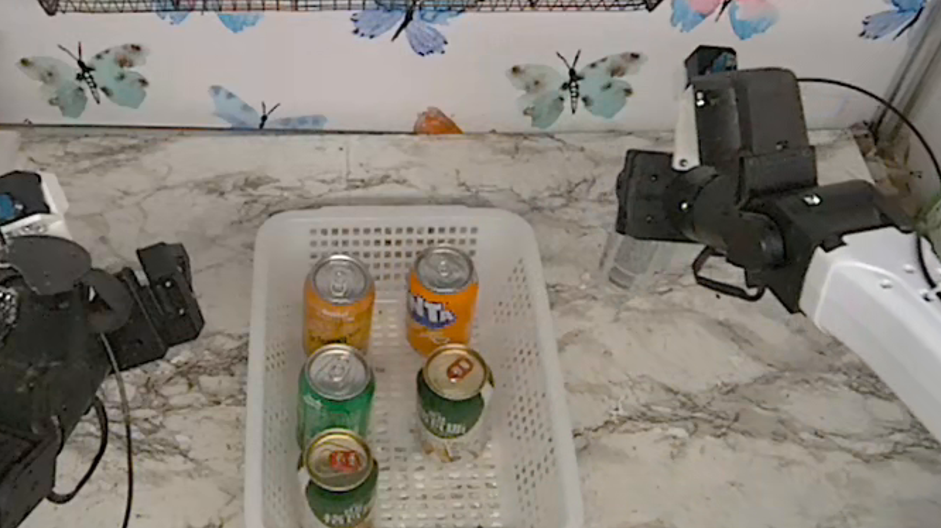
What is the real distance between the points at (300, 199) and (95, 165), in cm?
23.7
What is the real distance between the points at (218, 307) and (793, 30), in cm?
68.5
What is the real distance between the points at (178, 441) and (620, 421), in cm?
41.4
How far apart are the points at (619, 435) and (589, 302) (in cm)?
15.1
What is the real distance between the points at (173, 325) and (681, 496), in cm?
51.4
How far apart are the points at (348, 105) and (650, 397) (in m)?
0.47
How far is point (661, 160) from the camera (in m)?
0.80
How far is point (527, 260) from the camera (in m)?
0.99
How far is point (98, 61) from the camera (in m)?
1.20
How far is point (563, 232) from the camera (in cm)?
114.2
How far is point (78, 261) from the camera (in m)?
0.59
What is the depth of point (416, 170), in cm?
120.4
